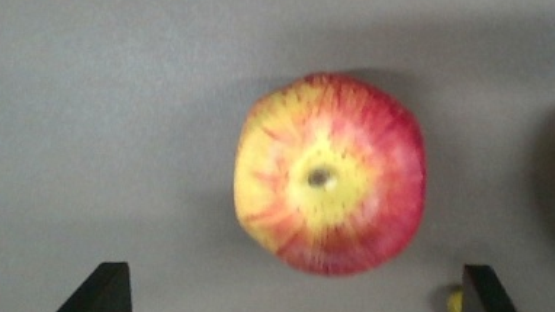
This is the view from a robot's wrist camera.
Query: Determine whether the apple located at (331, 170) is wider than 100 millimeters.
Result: no
